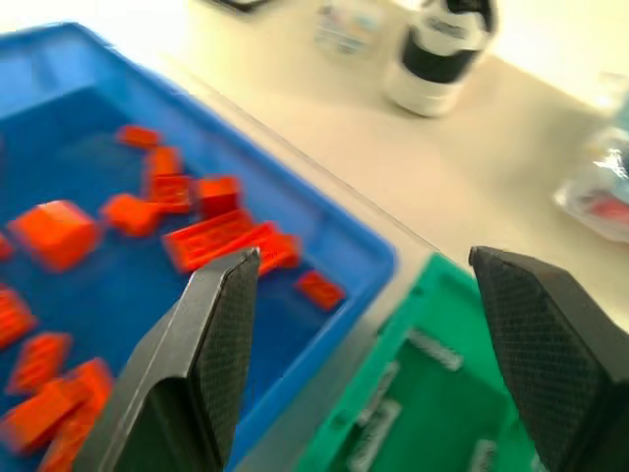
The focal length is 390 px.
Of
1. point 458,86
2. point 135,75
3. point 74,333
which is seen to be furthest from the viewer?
point 458,86

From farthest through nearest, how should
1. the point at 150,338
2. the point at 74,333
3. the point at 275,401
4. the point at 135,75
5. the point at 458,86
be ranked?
1. the point at 458,86
2. the point at 135,75
3. the point at 74,333
4. the point at 275,401
5. the point at 150,338

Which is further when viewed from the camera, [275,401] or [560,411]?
[275,401]

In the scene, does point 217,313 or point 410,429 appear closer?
point 217,313

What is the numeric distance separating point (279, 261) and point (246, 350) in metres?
0.182

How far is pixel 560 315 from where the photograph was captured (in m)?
0.065

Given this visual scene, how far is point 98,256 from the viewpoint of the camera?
0.855 feet

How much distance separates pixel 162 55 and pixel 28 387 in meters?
0.340

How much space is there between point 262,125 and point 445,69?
193 mm

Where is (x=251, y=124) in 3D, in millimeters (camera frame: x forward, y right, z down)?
(372, -56, -107)

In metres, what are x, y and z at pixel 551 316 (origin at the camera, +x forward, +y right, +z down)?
(0.066, 0.042, 0.014)

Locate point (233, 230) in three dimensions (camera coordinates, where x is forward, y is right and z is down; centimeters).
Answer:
(27.7, -5.4, -0.4)

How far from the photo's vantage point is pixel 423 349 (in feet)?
0.836

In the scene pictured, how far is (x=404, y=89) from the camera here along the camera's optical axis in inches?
16.56

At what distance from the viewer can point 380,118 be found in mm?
417

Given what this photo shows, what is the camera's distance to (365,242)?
0.771 ft

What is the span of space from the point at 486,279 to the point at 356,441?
0.163 m

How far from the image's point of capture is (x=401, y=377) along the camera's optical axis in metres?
0.243

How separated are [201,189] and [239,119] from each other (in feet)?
0.402

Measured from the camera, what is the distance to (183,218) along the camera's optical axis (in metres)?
0.289

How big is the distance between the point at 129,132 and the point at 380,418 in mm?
291

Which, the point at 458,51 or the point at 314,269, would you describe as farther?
the point at 458,51

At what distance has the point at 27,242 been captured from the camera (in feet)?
0.842
